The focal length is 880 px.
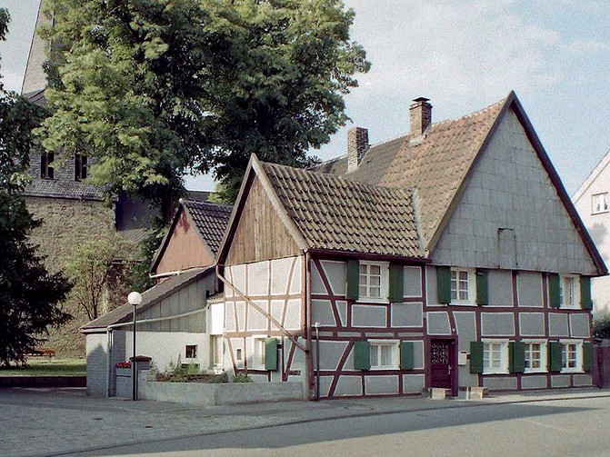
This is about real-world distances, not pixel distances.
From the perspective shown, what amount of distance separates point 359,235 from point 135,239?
29145 mm

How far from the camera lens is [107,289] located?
4983 centimetres

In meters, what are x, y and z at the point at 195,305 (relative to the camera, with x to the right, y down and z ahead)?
(-3.74, 2.65, 30.23)

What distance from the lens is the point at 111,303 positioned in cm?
4964

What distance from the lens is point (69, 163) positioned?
5337 centimetres

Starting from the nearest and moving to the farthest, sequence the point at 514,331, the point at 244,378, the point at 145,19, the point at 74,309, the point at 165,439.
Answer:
1. the point at 165,439
2. the point at 244,378
3. the point at 514,331
4. the point at 145,19
5. the point at 74,309

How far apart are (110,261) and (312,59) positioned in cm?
1763

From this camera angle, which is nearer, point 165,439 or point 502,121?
point 165,439

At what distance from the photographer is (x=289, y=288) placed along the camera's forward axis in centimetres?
2553

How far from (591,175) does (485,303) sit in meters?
21.6

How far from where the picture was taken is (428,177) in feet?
97.9

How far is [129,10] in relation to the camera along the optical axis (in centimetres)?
3667

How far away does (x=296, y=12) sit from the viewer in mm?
39655

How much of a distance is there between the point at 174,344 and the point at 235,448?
1550cm

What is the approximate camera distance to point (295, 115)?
40.0m

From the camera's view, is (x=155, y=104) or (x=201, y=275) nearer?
(x=201, y=275)

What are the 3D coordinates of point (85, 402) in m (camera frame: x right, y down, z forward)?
(-6.27, 4.97, 25.20)

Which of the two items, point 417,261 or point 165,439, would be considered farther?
point 417,261

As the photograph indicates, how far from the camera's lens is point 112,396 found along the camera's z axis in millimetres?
27408

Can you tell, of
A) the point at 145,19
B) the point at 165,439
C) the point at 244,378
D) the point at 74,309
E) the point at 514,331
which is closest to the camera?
the point at 165,439

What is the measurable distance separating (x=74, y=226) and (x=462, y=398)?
32.8 metres

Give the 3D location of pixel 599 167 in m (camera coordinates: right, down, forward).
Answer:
(15.58, -3.22, 46.97)

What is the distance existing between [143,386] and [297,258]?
590cm
